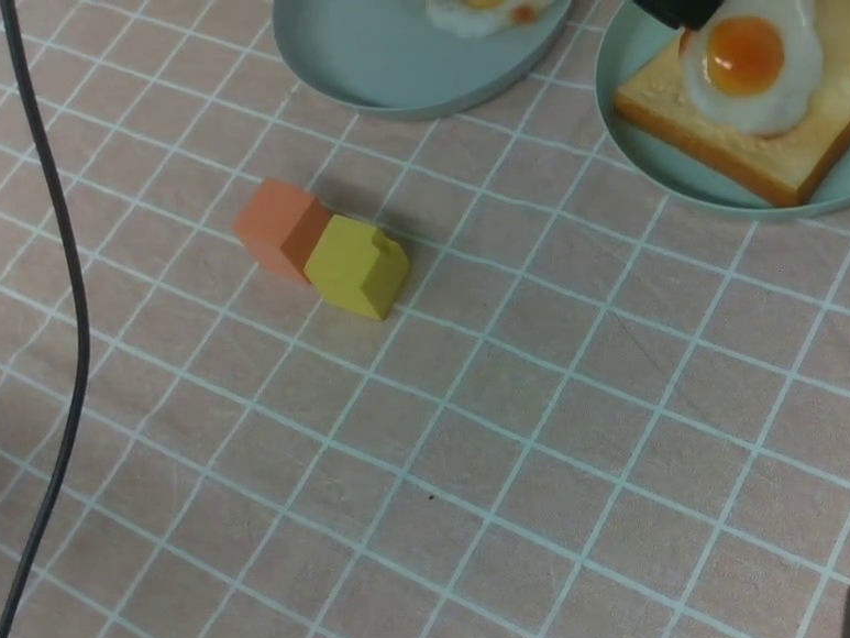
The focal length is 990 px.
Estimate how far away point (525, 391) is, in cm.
48.3
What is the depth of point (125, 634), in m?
0.47
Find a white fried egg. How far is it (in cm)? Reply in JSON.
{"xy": [750, 56], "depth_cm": 46.9}
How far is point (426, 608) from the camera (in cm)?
44.8
